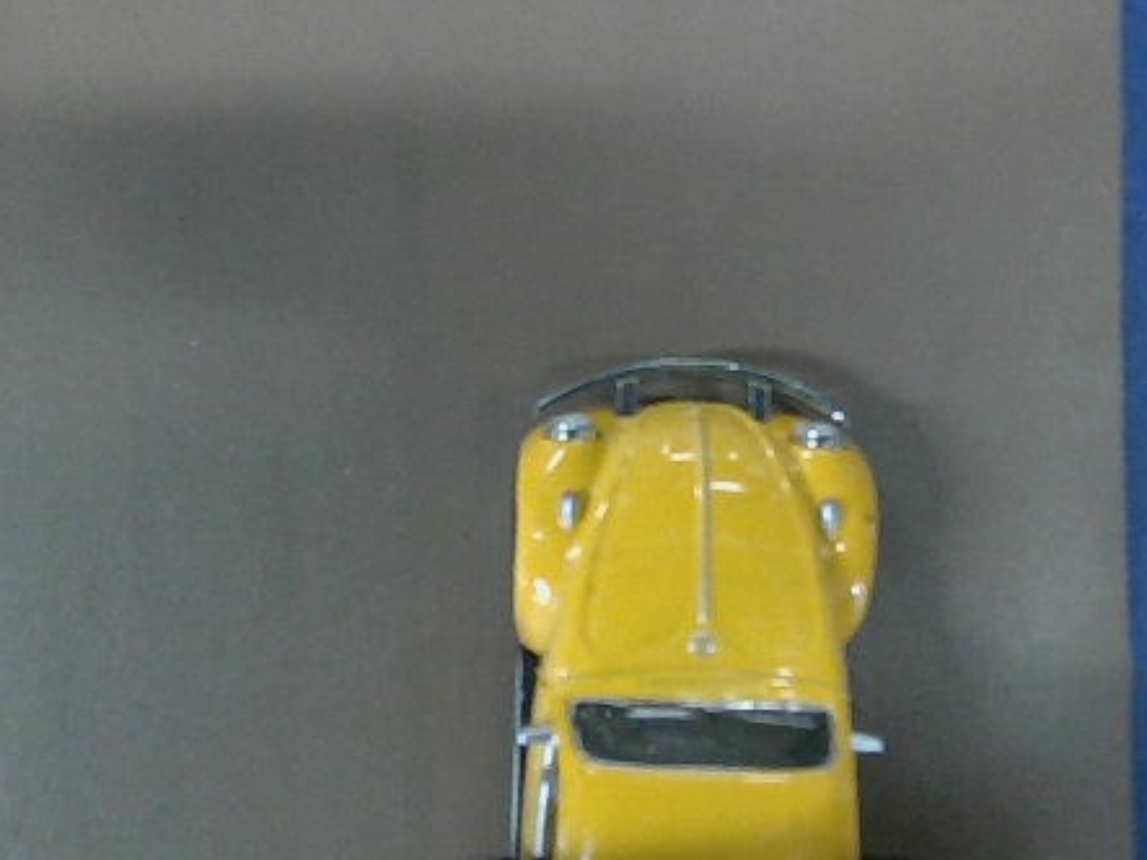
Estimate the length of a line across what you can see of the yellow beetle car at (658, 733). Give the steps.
Actual size ≈ 3.9 cm
Endpoints: (519, 733), (850, 733)
Size in pixels = 850 - 519 = 331 px
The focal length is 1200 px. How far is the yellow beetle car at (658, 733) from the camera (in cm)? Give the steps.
Distance from the camera = focal length · actual size / size in pixels = 1200 · 3.9 / 331 = 14.1 cm
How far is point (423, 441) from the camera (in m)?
0.18
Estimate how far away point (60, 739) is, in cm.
18.3
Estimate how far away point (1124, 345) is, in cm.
18.3
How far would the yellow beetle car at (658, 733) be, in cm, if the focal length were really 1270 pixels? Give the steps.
Distance from the camera = focal length · actual size / size in pixels = 1270 · 3.9 / 331 = 15.0 cm
